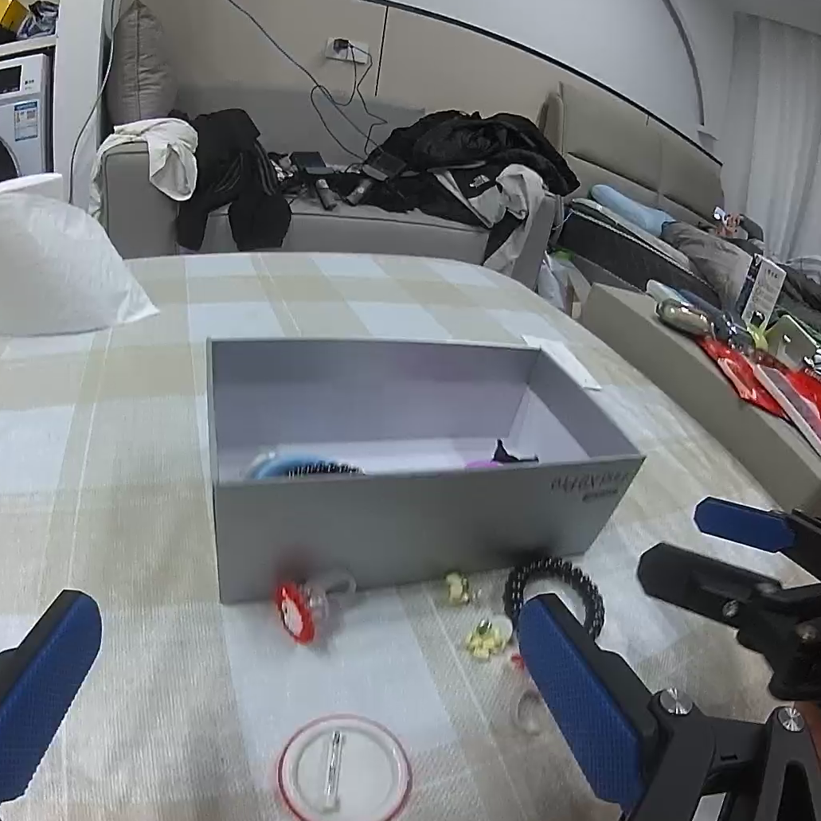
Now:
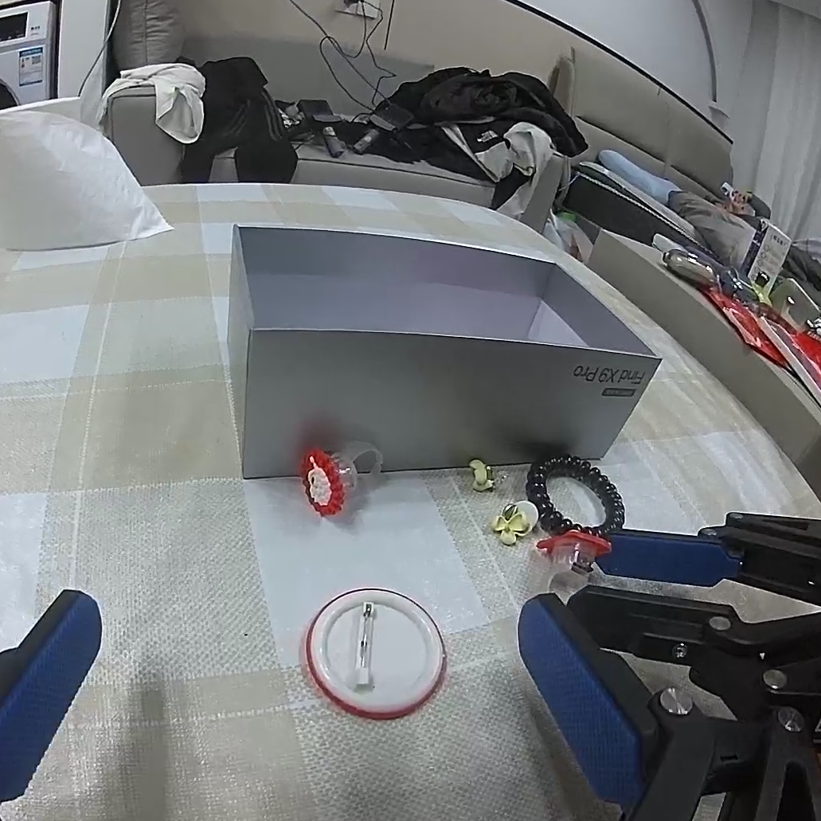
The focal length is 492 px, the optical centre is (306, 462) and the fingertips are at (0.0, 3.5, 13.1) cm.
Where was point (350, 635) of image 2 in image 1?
[319, 761]
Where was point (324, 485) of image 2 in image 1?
[296, 617]
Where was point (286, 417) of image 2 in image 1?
[260, 550]
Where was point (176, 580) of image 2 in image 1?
[159, 707]
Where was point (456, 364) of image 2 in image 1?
[430, 497]
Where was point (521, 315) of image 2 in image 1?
[505, 408]
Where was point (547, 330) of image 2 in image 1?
[530, 425]
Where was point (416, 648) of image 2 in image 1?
[383, 772]
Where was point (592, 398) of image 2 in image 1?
[571, 505]
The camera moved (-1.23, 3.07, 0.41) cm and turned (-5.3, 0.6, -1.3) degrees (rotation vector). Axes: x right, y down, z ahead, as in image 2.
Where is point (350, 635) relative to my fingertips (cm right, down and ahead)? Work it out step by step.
Match in image 1: (319, 761)
Lens distortion: too large to triangulate
Depth by eye ≈ 14.1 cm
Right of the camera ≈ 1.3 cm
Down from the camera ≈ 5.2 cm
From the fingertips = (right, down, depth) − fingertips = (1.3, 5.2, 14.1) − (0.0, 3.5, 13.1) = (1.3, 1.7, 1.0) cm
Between the fingers? no
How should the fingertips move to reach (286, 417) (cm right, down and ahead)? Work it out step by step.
Match in image 1: (260, 550)
Lens distortion: small
With the camera's turn undone = (260, 550) rotated by (5.3, -0.6, 1.3) degrees = (254, 503)
Parallax in y = 503 − 417 = 86 px
Pixels from centre = 503 − 462 = 41 px
Depth = (focal length × move down − pixels from centre × move ahead) / parallax = (492 × 3.07 − 41 × 0.41) / 86 = (1510.44 − 16.81) / 86 = 1493.63 / 86 = 17.4 cm
Right of the camera = (x − centre x) × depth / focal length = (286 − 306) × 17.4 / 492 = -0.7 cm
Down from the camera = (y − centre y) × depth / focal length = (417 − 462) × 17.4 / 492 = -1.6 cm
From the fingertips = (right, down, depth) − fingertips = (-0.7, -1.6, 17.4) − (0.0, 3.5, 13.1) = (-0.7, -5.1, 4.3) cm
Between the fingers? no
